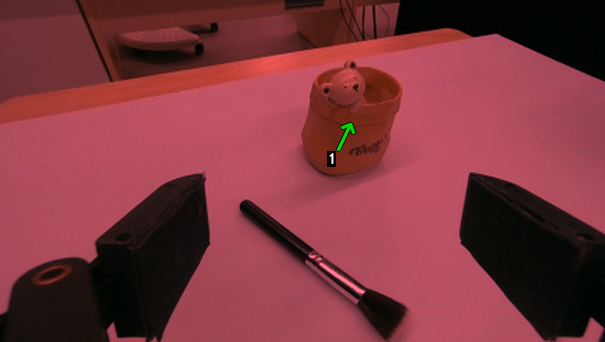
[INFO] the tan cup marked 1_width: 8 centimeters
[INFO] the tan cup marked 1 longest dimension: 11 centimeters
